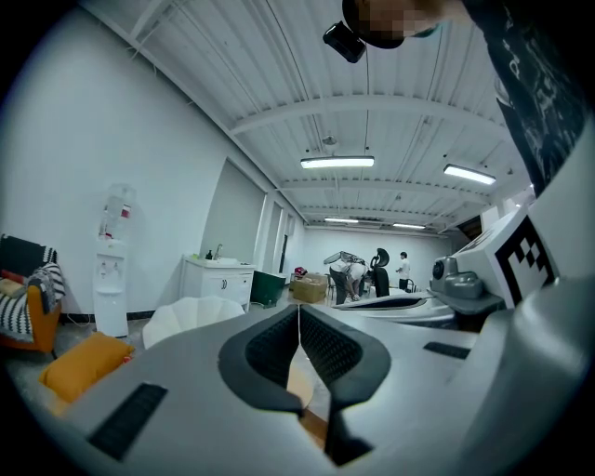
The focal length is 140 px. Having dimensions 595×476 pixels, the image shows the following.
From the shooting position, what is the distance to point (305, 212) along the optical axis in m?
4.688

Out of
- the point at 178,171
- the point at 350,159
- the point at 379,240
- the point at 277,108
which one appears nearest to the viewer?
the point at 178,171

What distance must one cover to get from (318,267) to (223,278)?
11.602 ft

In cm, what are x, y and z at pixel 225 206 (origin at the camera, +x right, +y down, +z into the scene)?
(-122.5, -52.3, 223.8)

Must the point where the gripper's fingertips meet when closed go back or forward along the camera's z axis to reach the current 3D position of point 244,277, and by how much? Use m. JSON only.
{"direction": "forward", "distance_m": 1.913}

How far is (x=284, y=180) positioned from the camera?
3.428 m

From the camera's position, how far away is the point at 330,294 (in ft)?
13.377

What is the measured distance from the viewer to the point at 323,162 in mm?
2030

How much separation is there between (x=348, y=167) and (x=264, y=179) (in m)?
1.865

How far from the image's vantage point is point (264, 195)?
3352 mm

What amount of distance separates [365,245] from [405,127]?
11.809 feet

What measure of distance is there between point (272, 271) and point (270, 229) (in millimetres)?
1255

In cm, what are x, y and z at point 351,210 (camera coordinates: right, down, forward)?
(176.6, -86.0, 431.5)

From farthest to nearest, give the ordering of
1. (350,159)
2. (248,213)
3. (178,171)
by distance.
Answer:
(248,213) → (350,159) → (178,171)

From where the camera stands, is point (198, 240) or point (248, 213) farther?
point (248, 213)

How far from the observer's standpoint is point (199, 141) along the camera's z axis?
147.3 cm

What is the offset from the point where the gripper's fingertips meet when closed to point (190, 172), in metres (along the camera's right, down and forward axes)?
(-1.379, -0.888, 1.351)

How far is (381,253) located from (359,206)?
11.211ft

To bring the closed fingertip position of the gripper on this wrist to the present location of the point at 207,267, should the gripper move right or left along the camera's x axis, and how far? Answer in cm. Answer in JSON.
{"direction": "left", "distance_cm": 98.4}

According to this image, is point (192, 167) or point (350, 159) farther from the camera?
point (350, 159)

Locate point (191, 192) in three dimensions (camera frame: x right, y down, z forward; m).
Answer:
(-1.368, -0.575, 1.528)

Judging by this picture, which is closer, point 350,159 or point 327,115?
point 327,115

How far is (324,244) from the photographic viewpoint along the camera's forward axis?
474.5 centimetres

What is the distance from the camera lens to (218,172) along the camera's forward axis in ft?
6.205

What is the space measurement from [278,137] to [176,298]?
9.209ft

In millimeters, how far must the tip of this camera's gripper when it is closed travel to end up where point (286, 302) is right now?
3194

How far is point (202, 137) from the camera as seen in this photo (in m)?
1.487
